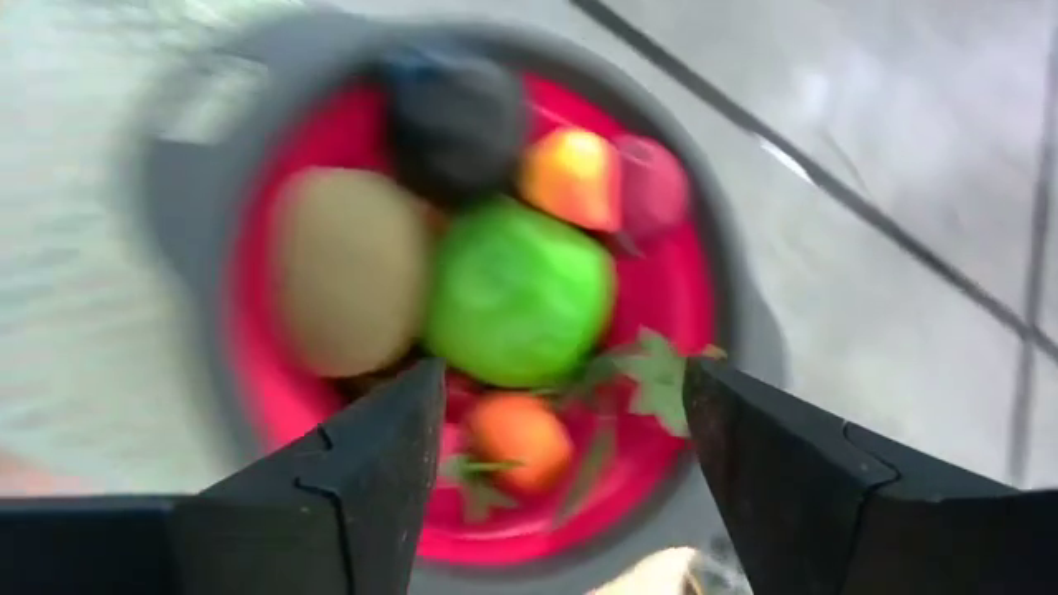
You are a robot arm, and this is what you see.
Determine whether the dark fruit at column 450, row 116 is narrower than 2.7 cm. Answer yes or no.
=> No.
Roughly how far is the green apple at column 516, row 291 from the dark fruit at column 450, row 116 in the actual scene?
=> Around 6.1 cm.
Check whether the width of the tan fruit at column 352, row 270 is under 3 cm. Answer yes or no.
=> No.
